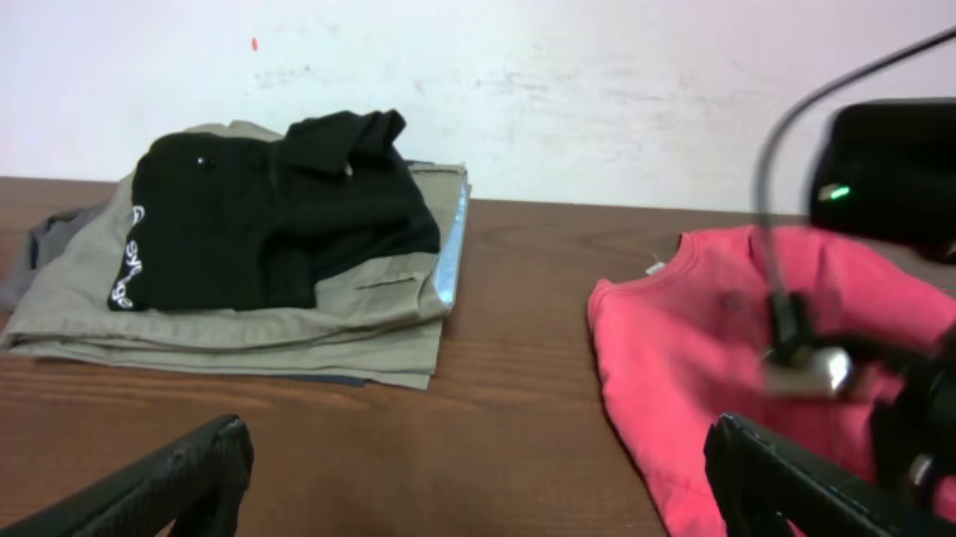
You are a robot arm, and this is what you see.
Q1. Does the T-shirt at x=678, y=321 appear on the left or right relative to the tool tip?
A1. right

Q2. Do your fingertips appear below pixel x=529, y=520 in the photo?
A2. no

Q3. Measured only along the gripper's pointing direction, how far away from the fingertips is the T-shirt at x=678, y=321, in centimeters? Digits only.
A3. 27.3

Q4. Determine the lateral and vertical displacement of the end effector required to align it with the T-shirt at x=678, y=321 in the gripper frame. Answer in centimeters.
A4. right: 16.5 / down: 14.4

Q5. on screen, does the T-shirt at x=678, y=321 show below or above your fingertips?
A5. above

